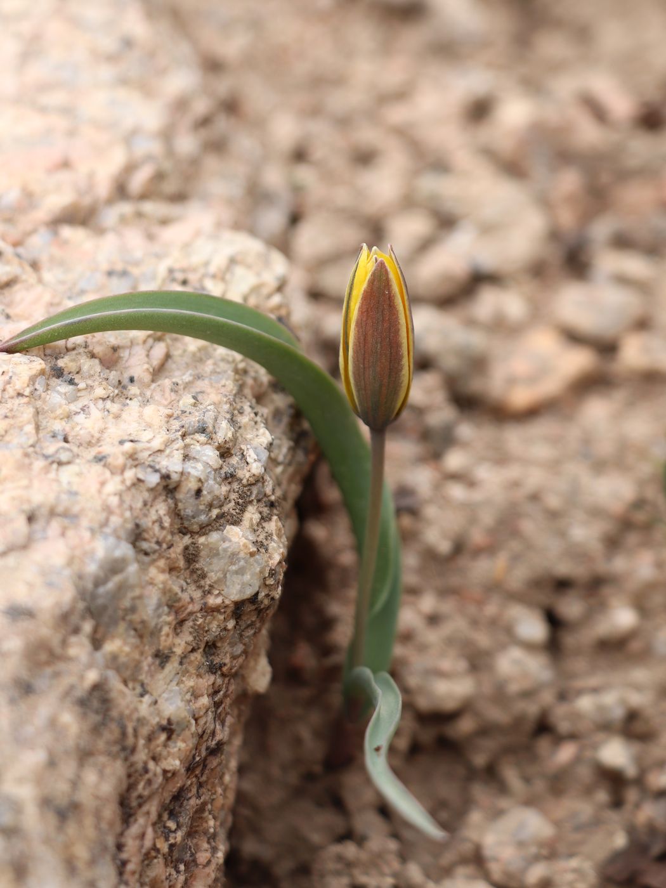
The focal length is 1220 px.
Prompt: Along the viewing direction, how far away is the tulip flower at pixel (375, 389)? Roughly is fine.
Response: approx. 18 cm

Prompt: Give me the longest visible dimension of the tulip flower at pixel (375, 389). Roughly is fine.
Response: approx. 6 cm

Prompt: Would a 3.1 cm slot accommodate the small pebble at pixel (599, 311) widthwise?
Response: yes

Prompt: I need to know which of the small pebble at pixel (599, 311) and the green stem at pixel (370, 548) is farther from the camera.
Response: the small pebble

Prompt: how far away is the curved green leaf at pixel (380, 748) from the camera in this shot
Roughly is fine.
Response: approx. 17 cm

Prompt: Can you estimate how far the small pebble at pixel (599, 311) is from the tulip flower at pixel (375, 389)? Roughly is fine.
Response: approx. 11 cm

